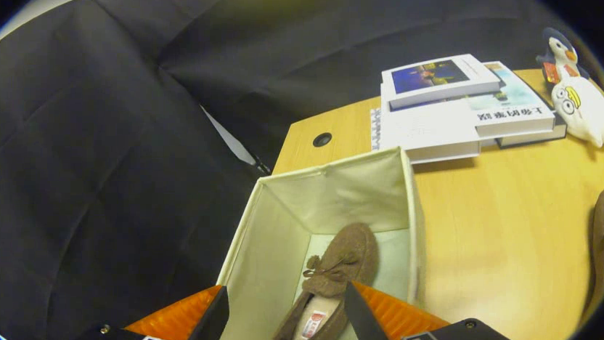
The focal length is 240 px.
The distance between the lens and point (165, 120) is 28.1 in.
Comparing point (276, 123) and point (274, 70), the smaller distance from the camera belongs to point (274, 70).
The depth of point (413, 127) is 14.7 in.
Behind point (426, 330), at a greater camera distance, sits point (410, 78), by 14.6 in.
